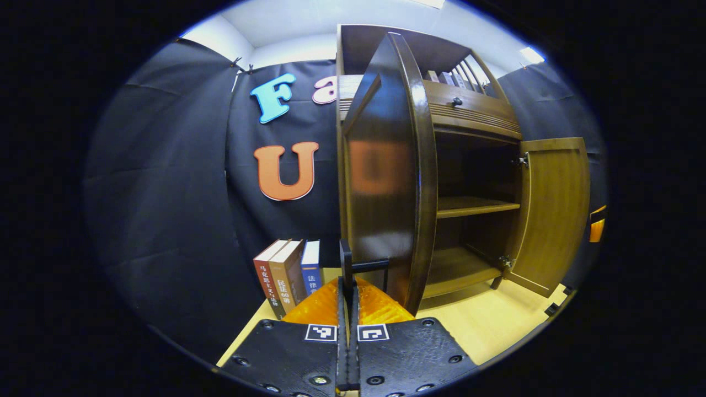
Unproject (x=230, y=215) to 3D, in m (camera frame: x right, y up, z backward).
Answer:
(-0.516, -0.070, -0.626)

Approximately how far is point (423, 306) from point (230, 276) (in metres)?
0.770

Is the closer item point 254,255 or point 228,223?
point 228,223

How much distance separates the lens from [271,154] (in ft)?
2.350

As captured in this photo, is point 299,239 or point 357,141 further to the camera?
point 299,239

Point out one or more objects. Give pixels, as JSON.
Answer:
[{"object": "dark door handle", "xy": [358, 264]}]

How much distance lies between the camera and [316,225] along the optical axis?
0.773 m

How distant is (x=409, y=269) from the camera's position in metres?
0.111

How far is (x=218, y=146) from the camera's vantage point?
0.545m

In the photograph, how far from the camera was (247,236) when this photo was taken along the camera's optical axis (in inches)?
28.96

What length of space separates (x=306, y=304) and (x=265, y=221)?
2.485 ft

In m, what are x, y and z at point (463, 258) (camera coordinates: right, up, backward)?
(0.442, -0.257, -0.561)

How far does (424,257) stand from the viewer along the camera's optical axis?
108 mm

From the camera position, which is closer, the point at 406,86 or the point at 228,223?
the point at 406,86

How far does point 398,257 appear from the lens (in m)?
0.130

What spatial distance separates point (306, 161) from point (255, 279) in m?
0.713

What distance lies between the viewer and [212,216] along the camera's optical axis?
1.749ft

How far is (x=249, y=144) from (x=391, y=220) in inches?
31.66
